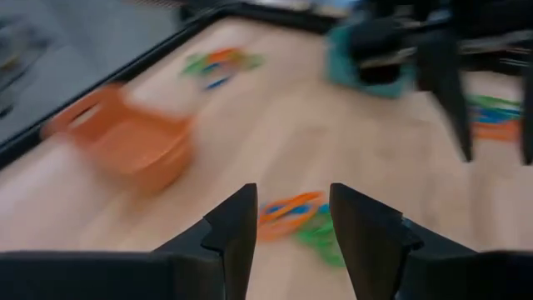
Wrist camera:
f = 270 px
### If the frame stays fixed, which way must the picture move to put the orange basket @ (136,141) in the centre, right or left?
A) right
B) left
A)

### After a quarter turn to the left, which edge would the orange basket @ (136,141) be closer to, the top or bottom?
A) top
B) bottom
B)

